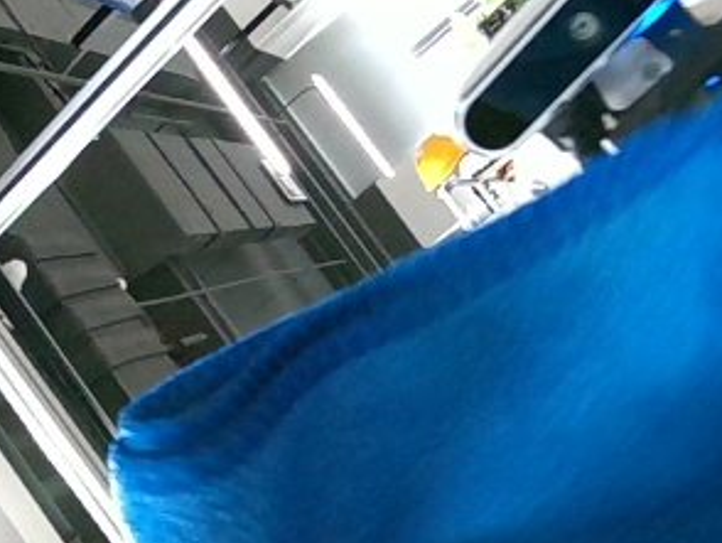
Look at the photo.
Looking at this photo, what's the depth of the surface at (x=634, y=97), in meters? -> 0.219 m
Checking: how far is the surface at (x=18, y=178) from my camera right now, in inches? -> 45.3 in
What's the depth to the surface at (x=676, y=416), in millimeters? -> 137 mm
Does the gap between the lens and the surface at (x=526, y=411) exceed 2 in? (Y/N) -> Y
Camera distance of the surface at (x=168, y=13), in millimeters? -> 1087 mm
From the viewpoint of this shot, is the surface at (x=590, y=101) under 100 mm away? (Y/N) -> N
